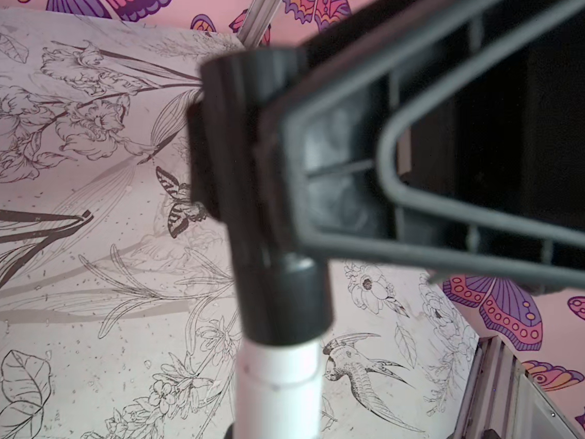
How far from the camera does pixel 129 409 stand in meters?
0.246

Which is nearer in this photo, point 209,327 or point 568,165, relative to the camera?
point 568,165

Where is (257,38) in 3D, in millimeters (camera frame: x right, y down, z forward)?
(-76, -346, 743)

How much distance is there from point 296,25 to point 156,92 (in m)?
0.351

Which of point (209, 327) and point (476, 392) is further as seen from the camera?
point (476, 392)

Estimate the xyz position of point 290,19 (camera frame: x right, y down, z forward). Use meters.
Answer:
(-0.008, -0.359, 0.706)

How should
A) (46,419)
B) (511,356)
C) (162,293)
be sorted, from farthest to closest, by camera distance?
(511,356) > (162,293) > (46,419)

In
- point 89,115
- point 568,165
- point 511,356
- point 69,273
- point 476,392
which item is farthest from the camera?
point 511,356

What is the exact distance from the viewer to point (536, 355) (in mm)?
628

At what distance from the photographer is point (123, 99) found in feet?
1.409

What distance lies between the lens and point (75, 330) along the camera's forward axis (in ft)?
0.835

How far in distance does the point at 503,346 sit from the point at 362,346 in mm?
366

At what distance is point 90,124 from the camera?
0.377 metres

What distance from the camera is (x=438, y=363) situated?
0.505 m

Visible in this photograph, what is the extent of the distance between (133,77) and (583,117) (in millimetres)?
505

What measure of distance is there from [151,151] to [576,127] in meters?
0.410

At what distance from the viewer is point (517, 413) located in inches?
21.51

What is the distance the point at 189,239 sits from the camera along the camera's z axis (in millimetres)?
368

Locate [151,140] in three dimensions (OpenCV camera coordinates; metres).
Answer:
(-0.172, -0.088, 0.418)

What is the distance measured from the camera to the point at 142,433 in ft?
0.794

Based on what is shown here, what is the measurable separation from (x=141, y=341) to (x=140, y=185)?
163mm

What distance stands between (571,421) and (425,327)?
35.1cm

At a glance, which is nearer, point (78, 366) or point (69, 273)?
point (78, 366)
